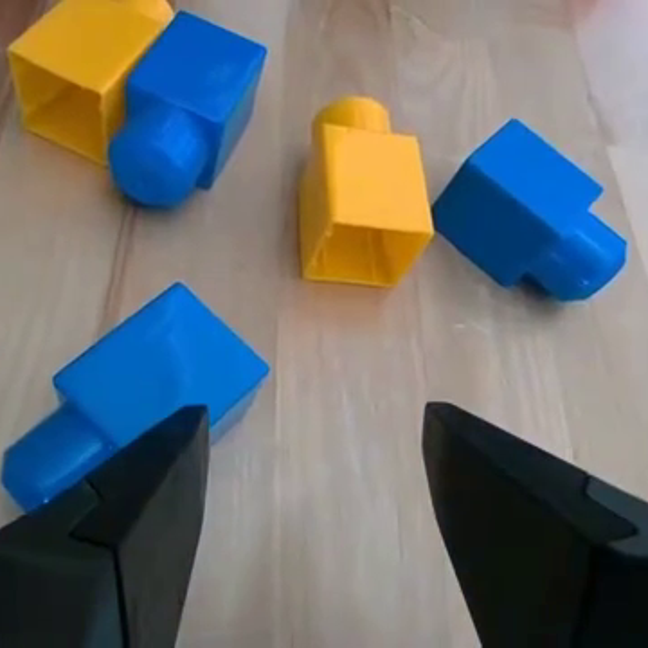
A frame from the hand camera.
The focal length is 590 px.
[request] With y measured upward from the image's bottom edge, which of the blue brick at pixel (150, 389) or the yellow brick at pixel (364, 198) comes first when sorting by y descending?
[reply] the yellow brick
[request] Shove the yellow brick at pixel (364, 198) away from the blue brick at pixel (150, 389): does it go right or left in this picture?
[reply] right
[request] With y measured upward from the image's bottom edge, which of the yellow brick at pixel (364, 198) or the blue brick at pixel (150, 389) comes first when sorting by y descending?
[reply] the yellow brick
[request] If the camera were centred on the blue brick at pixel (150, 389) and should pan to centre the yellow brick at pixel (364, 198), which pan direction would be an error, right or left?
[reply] left
